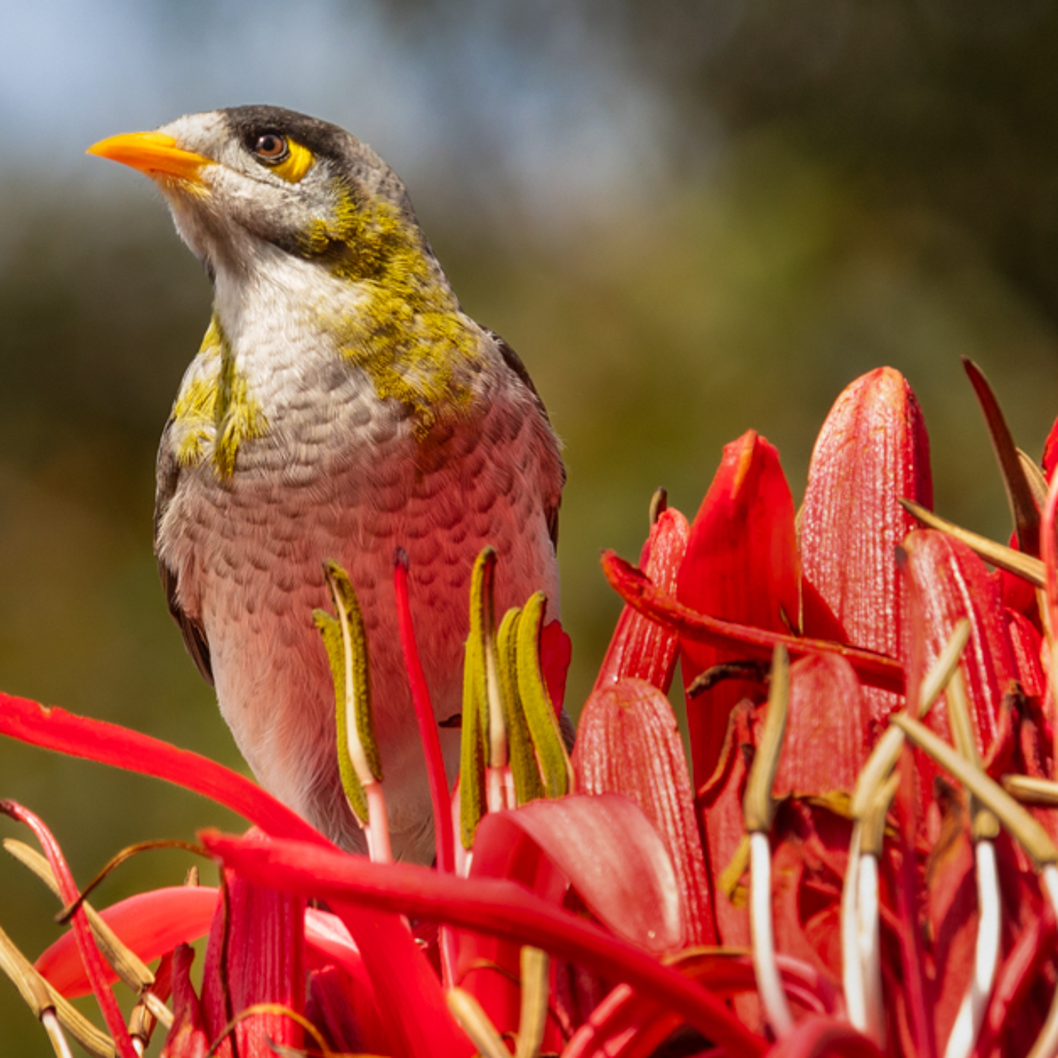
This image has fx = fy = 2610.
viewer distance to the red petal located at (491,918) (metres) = 0.392
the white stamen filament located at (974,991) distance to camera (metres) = 0.395
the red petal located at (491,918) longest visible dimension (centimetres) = 8.9
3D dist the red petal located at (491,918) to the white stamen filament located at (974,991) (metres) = 0.074
